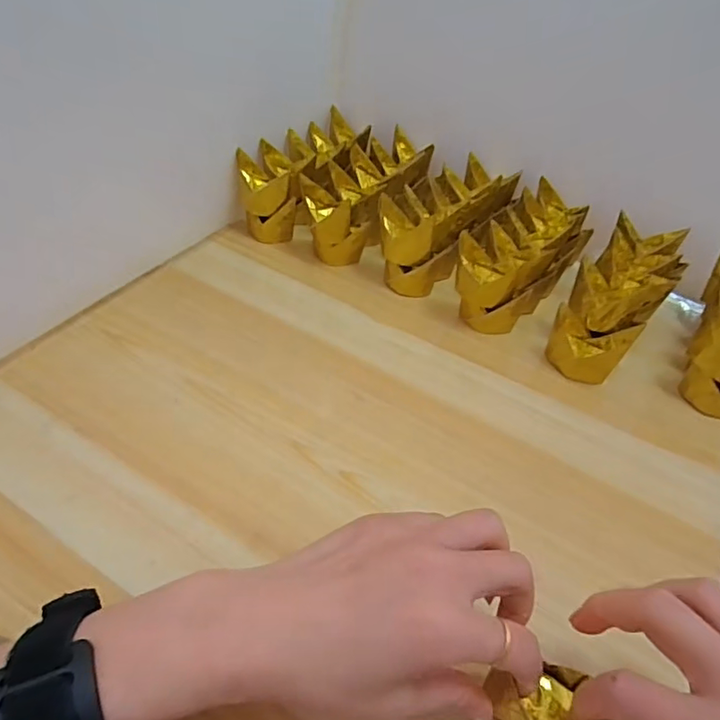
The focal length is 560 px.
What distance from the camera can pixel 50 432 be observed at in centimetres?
33.6

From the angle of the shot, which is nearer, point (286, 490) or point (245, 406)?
point (286, 490)

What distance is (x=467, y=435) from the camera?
0.37 metres

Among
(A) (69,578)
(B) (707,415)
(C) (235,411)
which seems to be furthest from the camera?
(B) (707,415)

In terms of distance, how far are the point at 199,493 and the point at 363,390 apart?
0.430 ft

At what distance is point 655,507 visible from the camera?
34.3 centimetres

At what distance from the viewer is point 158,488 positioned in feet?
1.04

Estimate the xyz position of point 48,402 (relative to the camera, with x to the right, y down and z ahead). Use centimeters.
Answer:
(-19.8, 2.7, 35.5)

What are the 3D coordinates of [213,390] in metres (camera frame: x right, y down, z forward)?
(-0.100, 0.021, 0.379)

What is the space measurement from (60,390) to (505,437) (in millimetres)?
295

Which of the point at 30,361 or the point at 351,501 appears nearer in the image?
the point at 351,501

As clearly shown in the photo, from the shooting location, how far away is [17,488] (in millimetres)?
308

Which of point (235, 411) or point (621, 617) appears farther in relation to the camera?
point (235, 411)

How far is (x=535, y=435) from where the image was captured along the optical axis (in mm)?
374

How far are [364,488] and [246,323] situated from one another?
0.558ft

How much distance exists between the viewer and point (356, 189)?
1.706 feet

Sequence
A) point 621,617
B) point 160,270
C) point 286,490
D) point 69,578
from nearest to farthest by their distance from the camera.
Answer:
1. point 621,617
2. point 69,578
3. point 286,490
4. point 160,270

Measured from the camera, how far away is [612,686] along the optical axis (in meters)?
0.20

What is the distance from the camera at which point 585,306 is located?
0.43m

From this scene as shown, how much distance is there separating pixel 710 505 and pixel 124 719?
343 mm

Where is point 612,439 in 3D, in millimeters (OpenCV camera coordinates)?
(174, 55, 382)

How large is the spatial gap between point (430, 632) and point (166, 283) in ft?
1.17

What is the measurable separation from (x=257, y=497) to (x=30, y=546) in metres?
0.12
